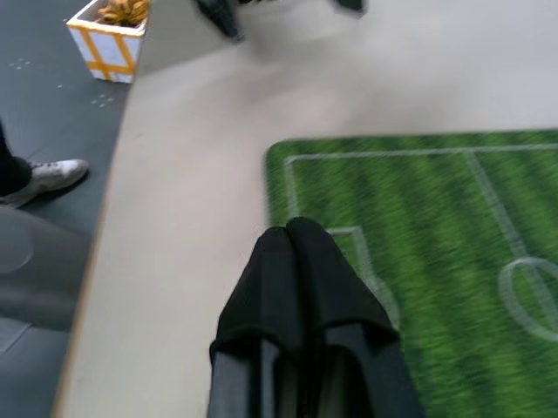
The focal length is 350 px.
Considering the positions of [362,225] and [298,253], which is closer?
[298,253]

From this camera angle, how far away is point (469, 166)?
7.39 inches

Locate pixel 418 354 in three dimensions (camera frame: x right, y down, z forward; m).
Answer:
(0.056, 0.057, 0.133)

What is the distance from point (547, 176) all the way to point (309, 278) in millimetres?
184

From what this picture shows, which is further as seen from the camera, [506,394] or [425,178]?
[425,178]

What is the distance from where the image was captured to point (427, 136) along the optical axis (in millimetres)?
198

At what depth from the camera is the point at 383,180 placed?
0.182 m

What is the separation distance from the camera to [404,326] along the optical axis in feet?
0.455

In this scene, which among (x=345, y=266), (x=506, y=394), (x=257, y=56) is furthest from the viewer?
(x=257, y=56)

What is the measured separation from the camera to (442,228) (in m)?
0.166

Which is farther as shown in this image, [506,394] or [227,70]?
[227,70]

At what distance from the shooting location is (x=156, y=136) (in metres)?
0.195

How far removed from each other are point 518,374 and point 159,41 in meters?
0.285

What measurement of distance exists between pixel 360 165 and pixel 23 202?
105.6 cm

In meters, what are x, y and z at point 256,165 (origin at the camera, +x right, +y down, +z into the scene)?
(-0.009, -0.022, 0.182)

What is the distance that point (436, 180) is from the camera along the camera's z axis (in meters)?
0.183

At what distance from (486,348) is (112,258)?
16.0 cm

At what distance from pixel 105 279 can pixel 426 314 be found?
0.445ft

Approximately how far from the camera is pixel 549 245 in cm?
16.0

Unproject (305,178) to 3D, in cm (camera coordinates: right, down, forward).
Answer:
(1.6, -1.6, 17.8)

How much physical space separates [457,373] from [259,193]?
112 millimetres

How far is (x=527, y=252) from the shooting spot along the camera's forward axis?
158 mm

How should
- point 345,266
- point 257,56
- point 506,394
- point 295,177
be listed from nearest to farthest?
point 345,266 < point 506,394 < point 295,177 < point 257,56
